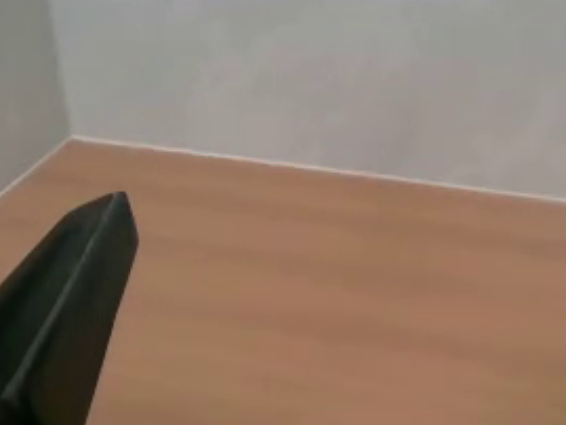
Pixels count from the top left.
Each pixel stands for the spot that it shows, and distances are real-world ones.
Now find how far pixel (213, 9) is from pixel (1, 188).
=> Roughly 36.7 cm
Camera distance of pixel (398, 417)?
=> Roughly 58.4 cm
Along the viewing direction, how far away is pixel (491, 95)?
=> Roughly 88.7 cm
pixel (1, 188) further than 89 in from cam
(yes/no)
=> No
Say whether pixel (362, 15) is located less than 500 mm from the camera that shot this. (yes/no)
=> No
